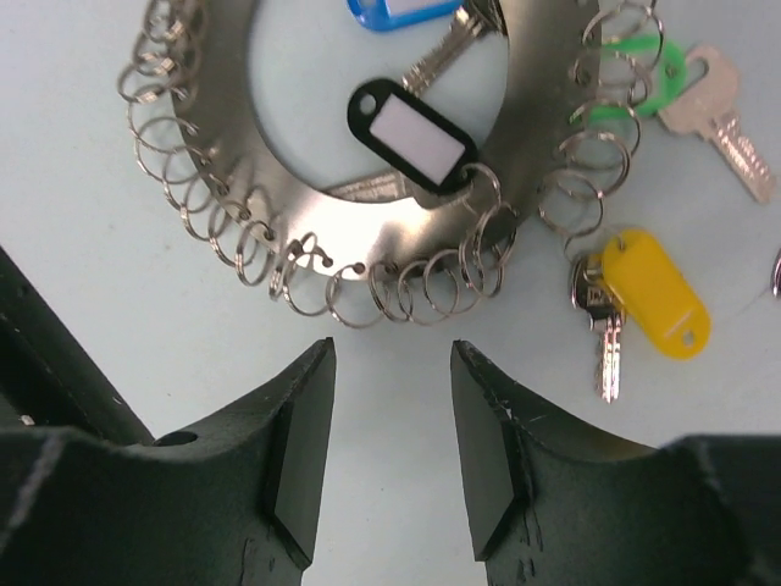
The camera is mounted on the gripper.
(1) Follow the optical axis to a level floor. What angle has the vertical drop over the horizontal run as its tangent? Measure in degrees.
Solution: 77°
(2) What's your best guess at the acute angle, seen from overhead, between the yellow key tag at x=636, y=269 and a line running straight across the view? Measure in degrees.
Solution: 51°
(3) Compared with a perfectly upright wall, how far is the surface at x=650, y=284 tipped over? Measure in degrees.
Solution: 82°
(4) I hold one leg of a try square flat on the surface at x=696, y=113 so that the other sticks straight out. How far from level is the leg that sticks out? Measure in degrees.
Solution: 88°
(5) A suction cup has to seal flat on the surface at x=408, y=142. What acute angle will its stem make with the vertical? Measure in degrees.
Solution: 3°
